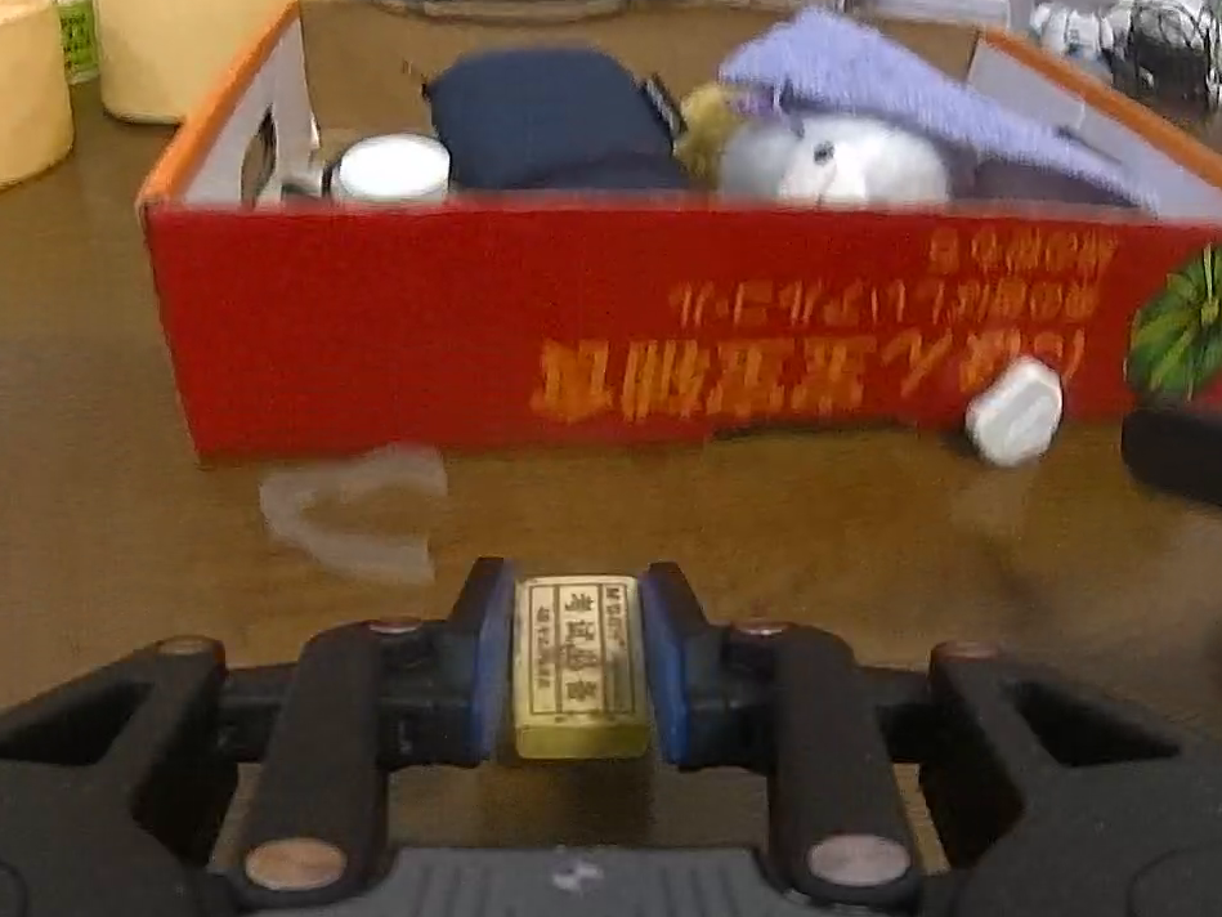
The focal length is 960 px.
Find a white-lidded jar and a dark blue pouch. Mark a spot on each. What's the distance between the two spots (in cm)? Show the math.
White-lidded jar: at (393, 169), depth ≈ 25.4 cm
Dark blue pouch: at (547, 117), depth ≈ 28.4 cm
Difference in the image plane ≈ 4.6 cm
Depth difference = 28.4 - 25.4 = 3.0 cm
Total distance = √(difference in the image plane² + depth difference²) = √(4.6² + 3.0²) = 5.5 cm
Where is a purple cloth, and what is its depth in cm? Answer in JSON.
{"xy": [921, 104], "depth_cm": 26.2}
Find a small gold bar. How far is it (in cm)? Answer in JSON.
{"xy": [580, 665], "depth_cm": 12.7}
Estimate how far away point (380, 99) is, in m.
0.407
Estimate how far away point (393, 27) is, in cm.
38.9
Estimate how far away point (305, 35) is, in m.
0.384
